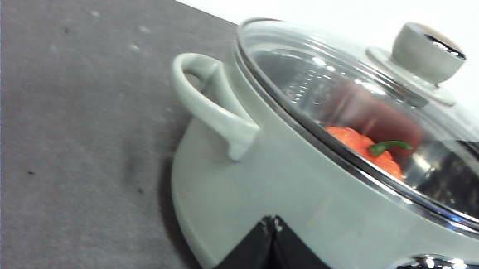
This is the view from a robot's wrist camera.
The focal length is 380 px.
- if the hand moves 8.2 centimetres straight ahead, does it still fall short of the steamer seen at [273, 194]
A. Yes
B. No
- B. No
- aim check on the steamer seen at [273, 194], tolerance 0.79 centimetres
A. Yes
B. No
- B. No
